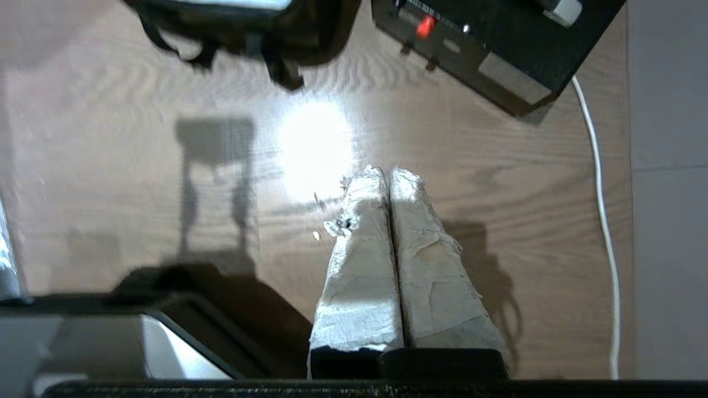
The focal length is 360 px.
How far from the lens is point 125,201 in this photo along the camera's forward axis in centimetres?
60.5

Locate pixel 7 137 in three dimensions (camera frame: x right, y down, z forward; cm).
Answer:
(-60.8, -11.0, 61.0)

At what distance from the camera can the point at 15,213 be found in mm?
615

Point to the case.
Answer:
[497,50]

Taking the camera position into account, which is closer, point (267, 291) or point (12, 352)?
point (12, 352)

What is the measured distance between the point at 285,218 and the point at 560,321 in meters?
0.476

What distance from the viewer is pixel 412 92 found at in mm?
574

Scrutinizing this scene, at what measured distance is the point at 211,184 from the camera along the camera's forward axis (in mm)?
596

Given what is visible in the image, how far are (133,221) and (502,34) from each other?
2.076 ft

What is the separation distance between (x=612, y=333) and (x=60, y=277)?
0.937 metres

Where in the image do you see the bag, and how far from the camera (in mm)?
(249, 27), 458 mm

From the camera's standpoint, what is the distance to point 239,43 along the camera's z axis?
0.542 m

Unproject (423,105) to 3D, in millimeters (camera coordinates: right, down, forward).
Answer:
(108, -154, 573)

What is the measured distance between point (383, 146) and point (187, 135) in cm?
32.8

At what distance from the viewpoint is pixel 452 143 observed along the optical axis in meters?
0.570

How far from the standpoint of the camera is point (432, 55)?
539mm

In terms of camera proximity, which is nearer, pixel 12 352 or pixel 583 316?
pixel 12 352

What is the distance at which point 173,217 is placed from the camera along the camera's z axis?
602mm
